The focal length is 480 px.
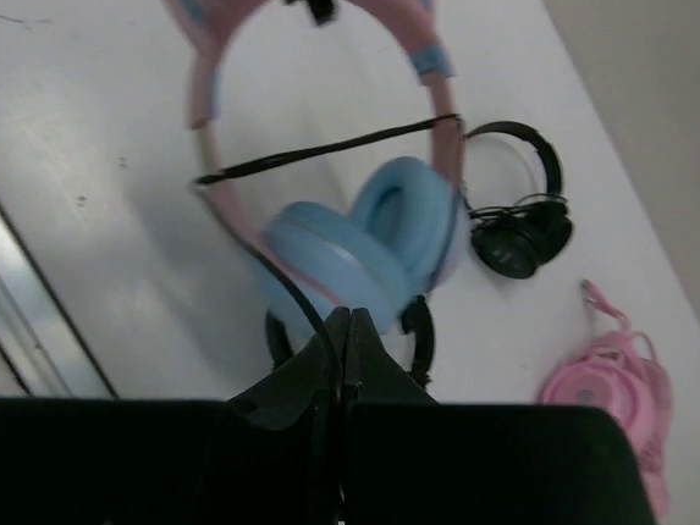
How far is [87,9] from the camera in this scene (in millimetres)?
376

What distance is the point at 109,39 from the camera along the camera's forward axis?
0.380 m

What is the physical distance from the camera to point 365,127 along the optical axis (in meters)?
0.480

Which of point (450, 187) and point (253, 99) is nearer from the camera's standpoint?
point (450, 187)

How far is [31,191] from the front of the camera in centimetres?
33.8

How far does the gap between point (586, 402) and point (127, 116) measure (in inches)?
19.08

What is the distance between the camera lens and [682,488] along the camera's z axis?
613mm

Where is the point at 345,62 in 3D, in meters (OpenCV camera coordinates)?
(-0.005, -0.202, 0.482)

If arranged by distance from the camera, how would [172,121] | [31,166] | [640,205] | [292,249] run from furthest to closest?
[640,205], [172,121], [31,166], [292,249]

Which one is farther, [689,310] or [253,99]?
[689,310]

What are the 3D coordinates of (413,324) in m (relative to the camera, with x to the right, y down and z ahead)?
(0.059, 0.057, 0.446)

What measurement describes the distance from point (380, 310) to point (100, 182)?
24.2cm

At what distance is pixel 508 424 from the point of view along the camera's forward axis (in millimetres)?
32

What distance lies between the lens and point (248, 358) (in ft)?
1.265

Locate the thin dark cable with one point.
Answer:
(288, 281)

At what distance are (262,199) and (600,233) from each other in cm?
46.3

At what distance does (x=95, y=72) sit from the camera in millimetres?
371

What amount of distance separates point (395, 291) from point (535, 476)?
22.8 cm
